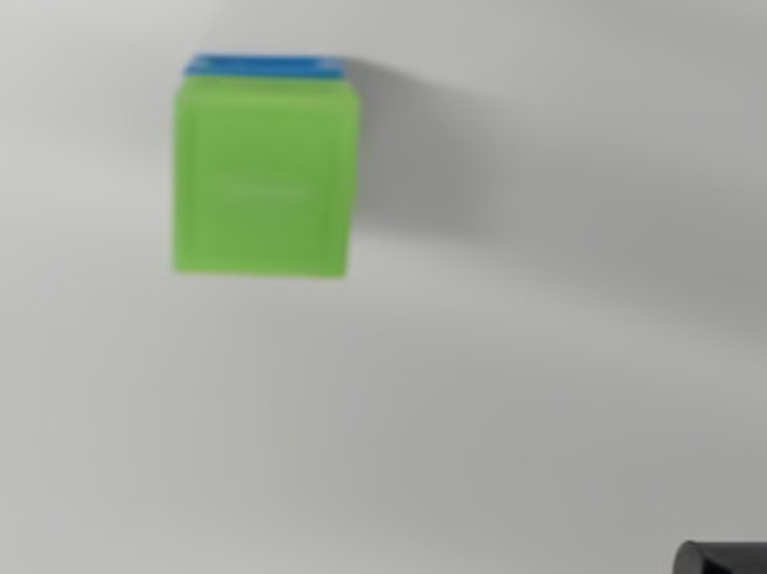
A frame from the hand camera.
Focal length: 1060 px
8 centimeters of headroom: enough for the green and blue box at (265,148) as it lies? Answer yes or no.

No

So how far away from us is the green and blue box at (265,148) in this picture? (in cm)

31.3

